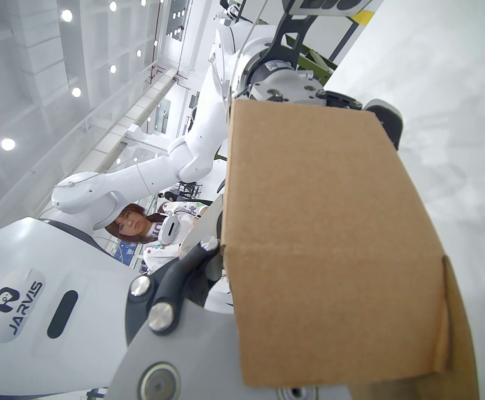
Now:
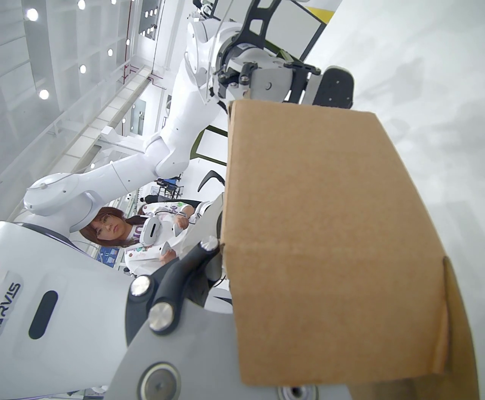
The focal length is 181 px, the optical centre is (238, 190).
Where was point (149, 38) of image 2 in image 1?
[176, 39]
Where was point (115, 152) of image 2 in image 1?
[139, 149]
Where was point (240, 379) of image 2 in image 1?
on the gripper
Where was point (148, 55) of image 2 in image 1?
[174, 56]
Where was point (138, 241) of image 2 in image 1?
[156, 238]
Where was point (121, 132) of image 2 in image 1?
[146, 130]
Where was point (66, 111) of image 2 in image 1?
[96, 108]
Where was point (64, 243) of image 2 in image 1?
[87, 242]
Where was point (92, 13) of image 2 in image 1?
[122, 14]
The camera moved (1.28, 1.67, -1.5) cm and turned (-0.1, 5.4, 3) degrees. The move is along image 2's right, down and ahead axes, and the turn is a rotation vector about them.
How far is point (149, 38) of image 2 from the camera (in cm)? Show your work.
Same point in image 1: (176, 39)
Lens distortion: too large to triangulate
Depth by eye ≈ 514.7 cm
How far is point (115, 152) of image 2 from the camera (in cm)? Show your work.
Same point in image 1: (139, 149)
Lens distortion: small
Without the rotation = (139, 149) rotated by (0.1, -5.4, -3) degrees = (113, 152)
Parallax in x = 113 − 115 = -2 px, too small to triangulate
Depth by eye ≈ 542.4 cm
